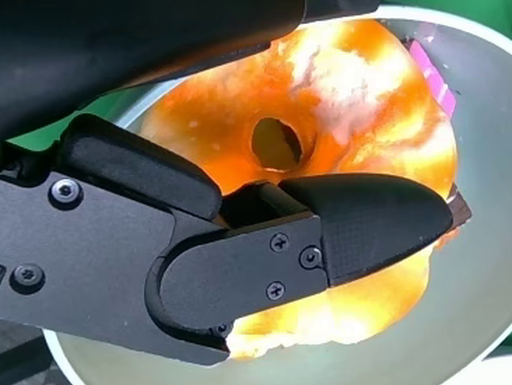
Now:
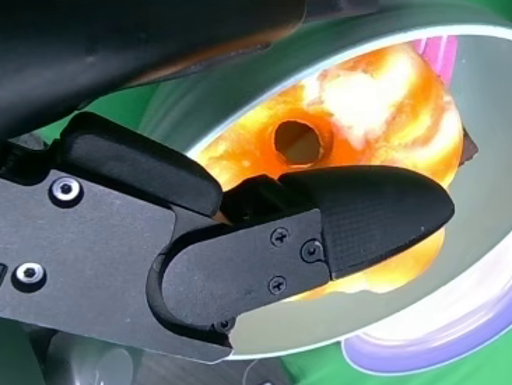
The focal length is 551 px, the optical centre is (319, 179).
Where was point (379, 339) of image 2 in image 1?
out of view
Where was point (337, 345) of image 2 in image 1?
out of view
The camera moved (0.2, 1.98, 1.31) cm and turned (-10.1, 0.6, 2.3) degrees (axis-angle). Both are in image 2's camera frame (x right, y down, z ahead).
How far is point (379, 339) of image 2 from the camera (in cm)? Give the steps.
In image 1: out of view, so can't triangulate
Depth by eye ≈ 48.1 cm
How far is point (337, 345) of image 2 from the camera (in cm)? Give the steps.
In image 1: out of view, so can't triangulate
Depth by eye ≈ 47.6 cm
